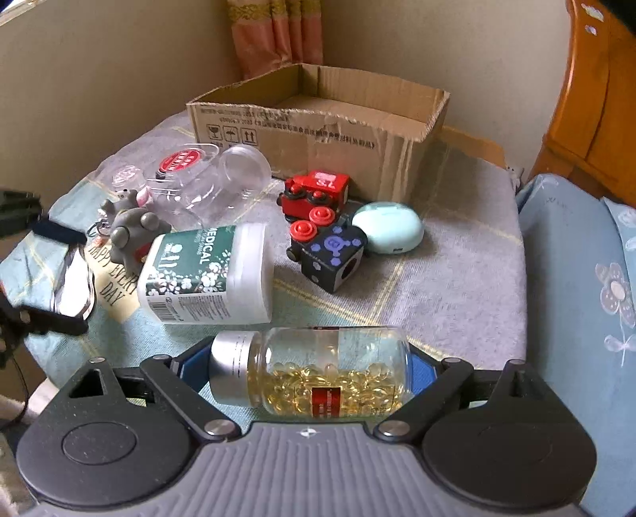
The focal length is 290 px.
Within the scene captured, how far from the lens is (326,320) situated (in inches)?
7.74

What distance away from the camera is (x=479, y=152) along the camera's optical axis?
0.364 m

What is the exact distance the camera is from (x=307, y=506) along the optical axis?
36 millimetres

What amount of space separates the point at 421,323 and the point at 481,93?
87.3 centimetres

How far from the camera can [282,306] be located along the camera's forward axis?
0.668 feet

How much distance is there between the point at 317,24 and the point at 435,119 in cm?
66.7

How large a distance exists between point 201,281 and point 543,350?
404 mm

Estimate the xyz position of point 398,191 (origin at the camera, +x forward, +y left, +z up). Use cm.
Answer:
(24.2, -7.8, 7.1)

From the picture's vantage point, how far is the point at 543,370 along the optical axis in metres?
0.272

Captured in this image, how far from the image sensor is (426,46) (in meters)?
0.650

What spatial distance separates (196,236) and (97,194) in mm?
242

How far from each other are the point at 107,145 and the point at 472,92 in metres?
1.013

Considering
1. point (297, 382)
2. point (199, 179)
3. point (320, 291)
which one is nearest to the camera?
point (297, 382)

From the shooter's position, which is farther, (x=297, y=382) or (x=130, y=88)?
(x=130, y=88)

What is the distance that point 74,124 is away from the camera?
424 millimetres

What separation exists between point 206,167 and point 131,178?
7.7cm

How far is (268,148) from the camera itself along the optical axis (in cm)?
27.3

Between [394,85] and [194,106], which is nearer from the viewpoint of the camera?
[194,106]

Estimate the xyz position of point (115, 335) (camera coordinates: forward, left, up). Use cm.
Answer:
(18.6, 14.4, -4.7)

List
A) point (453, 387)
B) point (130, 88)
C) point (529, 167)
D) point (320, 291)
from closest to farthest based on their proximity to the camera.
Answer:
point (453, 387) < point (320, 291) < point (130, 88) < point (529, 167)

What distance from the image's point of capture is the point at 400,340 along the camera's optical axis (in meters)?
0.119

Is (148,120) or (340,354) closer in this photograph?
(340,354)

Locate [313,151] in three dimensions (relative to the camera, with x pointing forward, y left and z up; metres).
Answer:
(0.254, -0.005, 0.110)
